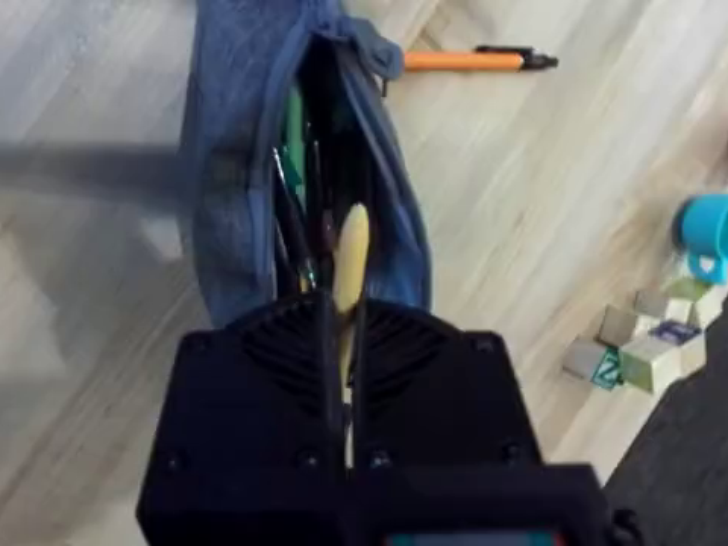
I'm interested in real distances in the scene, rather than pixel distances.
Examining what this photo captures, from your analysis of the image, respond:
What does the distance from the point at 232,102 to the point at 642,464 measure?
2.30 m

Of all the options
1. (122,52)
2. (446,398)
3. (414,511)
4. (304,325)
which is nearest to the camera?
(414,511)

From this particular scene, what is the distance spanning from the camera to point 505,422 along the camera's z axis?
0.417 feet

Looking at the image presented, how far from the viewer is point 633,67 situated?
425 millimetres

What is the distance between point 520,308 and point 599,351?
0.07 m

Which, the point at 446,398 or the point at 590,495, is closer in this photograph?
the point at 590,495

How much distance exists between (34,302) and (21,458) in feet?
0.29

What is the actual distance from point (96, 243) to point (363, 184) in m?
0.14

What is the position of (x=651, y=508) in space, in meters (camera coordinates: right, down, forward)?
(1.107, 0.912, 2.205)

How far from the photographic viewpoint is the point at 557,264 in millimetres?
437

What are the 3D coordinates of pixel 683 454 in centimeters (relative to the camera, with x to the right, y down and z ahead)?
(123.4, 70.3, 221.4)

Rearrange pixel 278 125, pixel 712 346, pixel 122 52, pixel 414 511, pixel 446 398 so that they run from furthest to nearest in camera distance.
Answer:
pixel 712 346, pixel 122 52, pixel 278 125, pixel 446 398, pixel 414 511

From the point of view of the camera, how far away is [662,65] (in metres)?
0.44

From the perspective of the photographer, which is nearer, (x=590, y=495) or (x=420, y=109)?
(x=590, y=495)

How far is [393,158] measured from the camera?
0.26 metres

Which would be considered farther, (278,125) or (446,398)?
(278,125)

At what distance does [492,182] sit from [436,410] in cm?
28.7

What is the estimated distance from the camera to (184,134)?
0.28 meters

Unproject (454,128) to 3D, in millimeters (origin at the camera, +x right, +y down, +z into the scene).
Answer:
(59, -96, 368)

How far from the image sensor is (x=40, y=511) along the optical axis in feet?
1.00

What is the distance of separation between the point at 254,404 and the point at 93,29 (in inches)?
8.98

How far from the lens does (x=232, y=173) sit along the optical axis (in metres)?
0.24

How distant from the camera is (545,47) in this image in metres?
0.39
